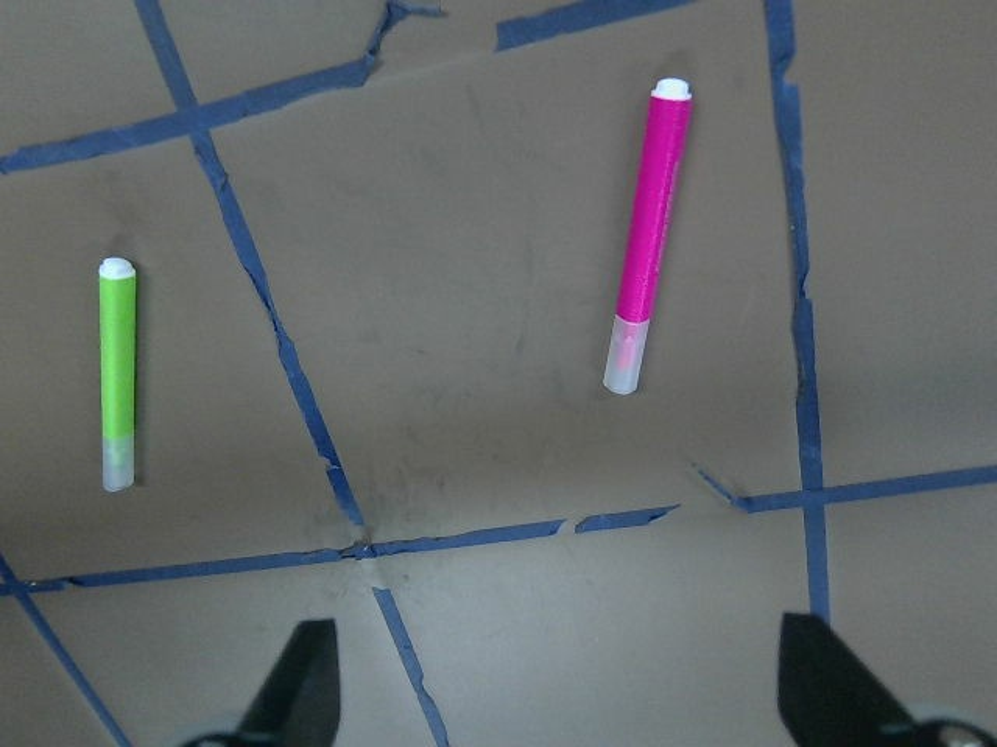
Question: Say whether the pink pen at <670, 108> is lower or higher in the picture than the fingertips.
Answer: Higher

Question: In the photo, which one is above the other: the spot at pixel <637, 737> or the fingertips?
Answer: The fingertips

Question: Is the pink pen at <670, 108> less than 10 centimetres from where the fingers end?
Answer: No

